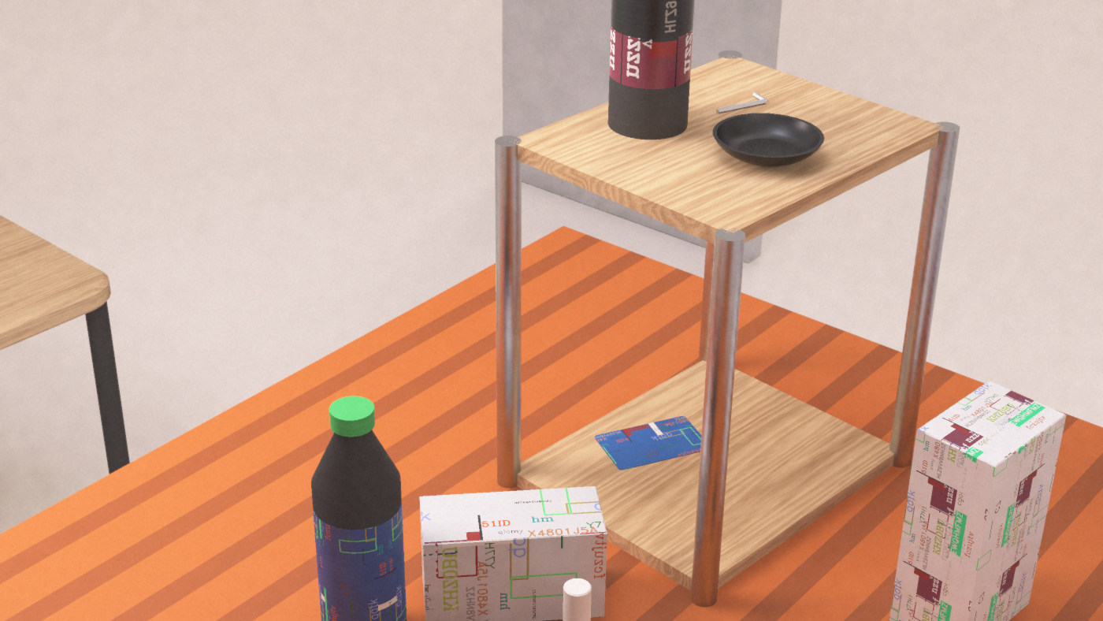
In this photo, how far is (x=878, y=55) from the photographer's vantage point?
13.110ft

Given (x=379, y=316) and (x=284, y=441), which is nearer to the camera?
(x=284, y=441)

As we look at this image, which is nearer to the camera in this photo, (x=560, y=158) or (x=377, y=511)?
(x=377, y=511)

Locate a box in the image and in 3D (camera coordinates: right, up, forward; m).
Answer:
[976, 508], at (0.288, -0.134, 1.108)

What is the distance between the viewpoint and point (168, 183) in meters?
3.321

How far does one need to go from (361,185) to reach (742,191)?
225.8 centimetres

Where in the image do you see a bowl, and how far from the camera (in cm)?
(767,139), 119.9 cm

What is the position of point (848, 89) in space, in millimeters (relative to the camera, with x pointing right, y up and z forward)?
(690, 514, 3802)

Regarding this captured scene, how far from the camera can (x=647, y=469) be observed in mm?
1349

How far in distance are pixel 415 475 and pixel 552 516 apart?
0.209m

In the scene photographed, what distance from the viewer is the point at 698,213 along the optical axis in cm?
110.0

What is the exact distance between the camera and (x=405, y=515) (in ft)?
4.301

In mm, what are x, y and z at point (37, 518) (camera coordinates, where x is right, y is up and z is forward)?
(-410, -165, 1302)

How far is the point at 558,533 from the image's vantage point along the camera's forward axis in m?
1.166

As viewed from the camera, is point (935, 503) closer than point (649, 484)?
Yes

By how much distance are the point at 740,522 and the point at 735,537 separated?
20 mm

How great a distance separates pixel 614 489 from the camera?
1.323 m

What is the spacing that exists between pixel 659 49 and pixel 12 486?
158.0 centimetres

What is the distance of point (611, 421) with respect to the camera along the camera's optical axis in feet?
4.627
